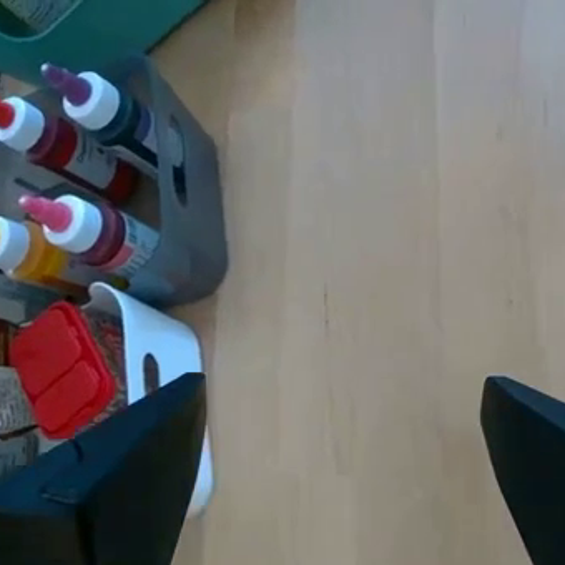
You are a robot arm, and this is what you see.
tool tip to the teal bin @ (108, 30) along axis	0.319 meters
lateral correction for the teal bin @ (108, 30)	left
